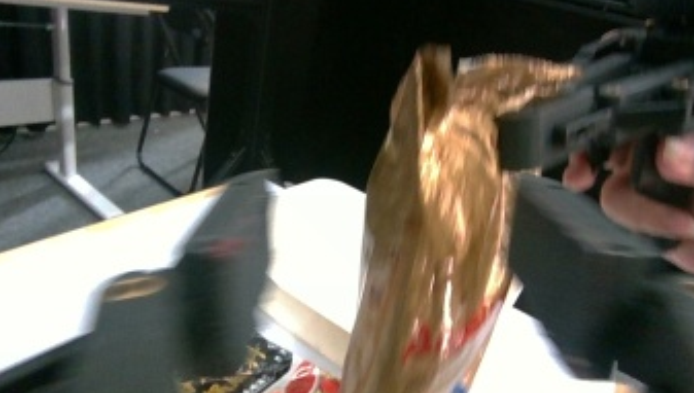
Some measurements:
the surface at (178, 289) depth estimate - 7 centimetres
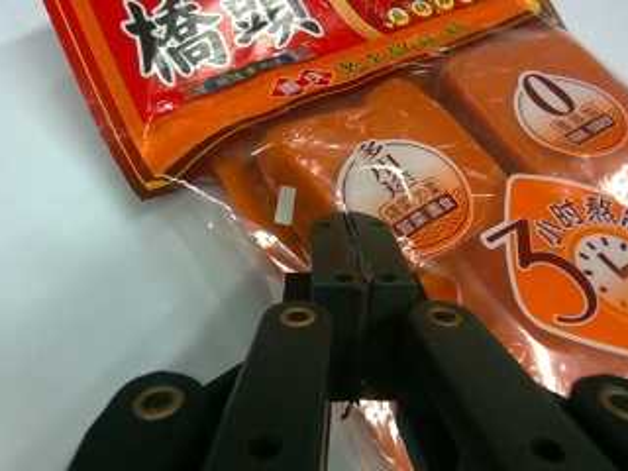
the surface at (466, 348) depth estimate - 6 centimetres
